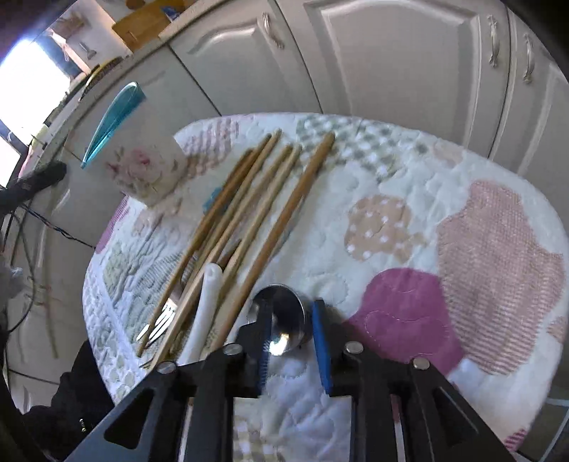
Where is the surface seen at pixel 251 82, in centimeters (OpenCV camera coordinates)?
(-10.4, -50.4, 50.2)

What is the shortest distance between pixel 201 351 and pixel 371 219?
148mm

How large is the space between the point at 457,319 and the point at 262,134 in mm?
243

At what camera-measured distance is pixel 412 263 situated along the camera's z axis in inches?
4.46

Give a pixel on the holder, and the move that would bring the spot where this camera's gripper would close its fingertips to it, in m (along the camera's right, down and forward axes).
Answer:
(142,167), offset (-0.165, -0.133, 0.067)

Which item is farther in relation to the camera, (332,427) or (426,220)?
(426,220)

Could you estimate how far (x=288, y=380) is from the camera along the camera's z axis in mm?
111

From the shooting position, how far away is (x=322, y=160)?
167 millimetres

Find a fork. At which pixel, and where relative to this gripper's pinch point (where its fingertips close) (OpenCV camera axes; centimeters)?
(160, 322), offset (-11.2, 2.5, 3.3)

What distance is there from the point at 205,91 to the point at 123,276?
0.756 m

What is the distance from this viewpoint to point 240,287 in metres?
0.149

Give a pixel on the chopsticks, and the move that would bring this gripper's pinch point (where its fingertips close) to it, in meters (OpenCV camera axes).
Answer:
[242, 210], offset (-0.038, -0.071, 0.045)

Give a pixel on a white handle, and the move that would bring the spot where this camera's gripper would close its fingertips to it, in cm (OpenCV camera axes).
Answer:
(206, 306), offset (-5.6, 0.0, 1.1)

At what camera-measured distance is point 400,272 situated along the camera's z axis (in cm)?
11.4

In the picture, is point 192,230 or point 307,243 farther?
point 192,230

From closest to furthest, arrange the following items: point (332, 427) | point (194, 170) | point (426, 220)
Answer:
point (332, 427) → point (426, 220) → point (194, 170)

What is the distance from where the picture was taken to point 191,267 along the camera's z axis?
173 millimetres

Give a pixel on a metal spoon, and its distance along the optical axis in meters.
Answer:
(281,320), 0.110 meters

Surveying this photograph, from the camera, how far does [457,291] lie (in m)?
0.096

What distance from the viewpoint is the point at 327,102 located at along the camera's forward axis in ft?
1.522

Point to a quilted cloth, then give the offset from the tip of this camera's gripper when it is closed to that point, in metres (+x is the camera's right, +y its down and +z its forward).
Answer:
(409, 199), offset (0.081, -0.072, -0.001)

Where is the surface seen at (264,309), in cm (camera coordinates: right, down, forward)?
(-1.1, 2.8, 10.3)

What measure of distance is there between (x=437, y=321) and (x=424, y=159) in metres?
0.118
